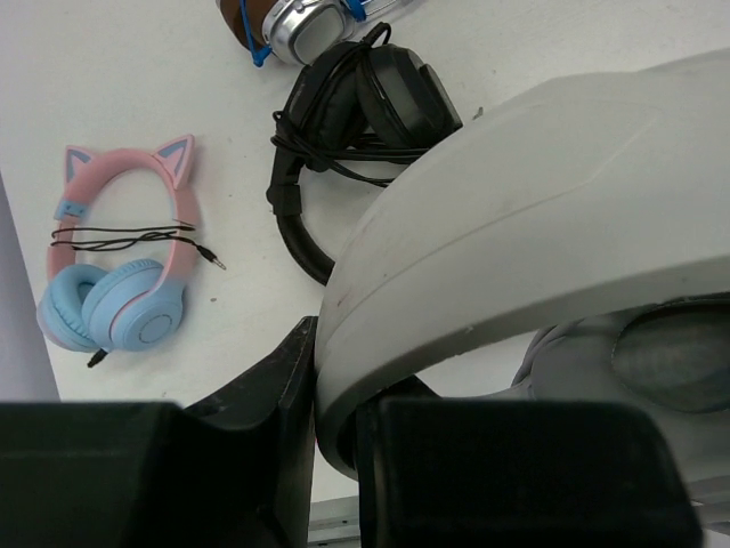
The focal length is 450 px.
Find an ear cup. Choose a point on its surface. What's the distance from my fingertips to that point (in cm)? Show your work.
Where the fingertips would meet: at (340, 328), depth ≈ 14.9 cm
Ear cup: at (62, 322), depth ≈ 40.2 cm
Forward = object depth - fingertip depth = 40.2 - 14.9 = 25.3 cm
Right of the fingertips ≈ -26.2 cm
Down from the fingertips ≈ 2.3 cm
Total distance = sqrt(forward^2 + right^2 + down^2) = sqrt(25.3^2 + (-26.2)^2 + 2.3^2) = 36.5 cm
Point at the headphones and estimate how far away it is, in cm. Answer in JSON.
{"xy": [358, 86], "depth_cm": 29.8}
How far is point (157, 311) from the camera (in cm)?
39.8
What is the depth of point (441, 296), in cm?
6.8
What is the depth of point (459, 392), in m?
0.354
